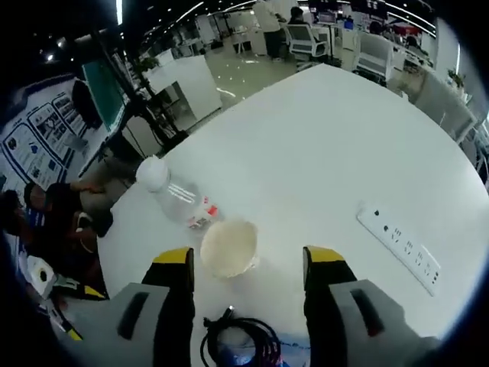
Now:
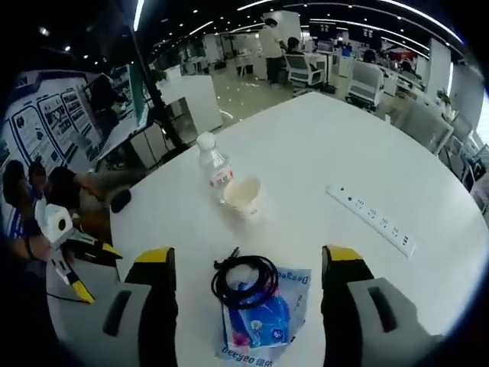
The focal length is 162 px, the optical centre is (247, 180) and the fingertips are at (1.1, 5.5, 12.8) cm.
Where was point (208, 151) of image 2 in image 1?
[163, 190]
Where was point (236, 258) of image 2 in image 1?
[229, 320]
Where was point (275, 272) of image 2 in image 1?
[276, 341]
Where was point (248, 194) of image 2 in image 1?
[239, 255]
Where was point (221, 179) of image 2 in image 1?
[196, 224]
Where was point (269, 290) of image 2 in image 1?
[270, 361]
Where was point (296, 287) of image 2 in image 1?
[301, 355]
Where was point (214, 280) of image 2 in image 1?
[203, 343]
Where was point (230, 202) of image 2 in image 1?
[211, 269]
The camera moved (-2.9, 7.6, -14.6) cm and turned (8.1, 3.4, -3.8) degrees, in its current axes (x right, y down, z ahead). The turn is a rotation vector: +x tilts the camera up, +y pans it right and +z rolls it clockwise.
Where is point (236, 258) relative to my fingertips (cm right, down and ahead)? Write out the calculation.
Match in image 1: (229, 320)
Lens distortion: too large to triangulate
Depth by eye ≈ 27.8 cm
Right of the camera ≈ -2.1 cm
Down from the camera ≈ 14.8 cm
From the fingertips = (right, down, depth) − fingertips = (-2.1, 14.8, 27.8) − (1.1, 5.5, 12.8) = (-3.2, 9.3, 15.0) cm
Would the fingertips close on that exact spot? no
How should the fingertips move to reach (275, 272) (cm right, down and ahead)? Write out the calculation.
Match in image 1: (276, 341)
Lens distortion: too large to triangulate
Depth by eye ≈ 23.7 cm
Right of the camera ≈ 4.7 cm
Down from the camera ≈ 15.6 cm
From the fingertips = (right, down, depth) − fingertips = (4.7, 15.6, 23.7) − (1.1, 5.5, 12.8) = (3.6, 10.1, 10.9) cm
Would the fingertips close on that exact spot? no
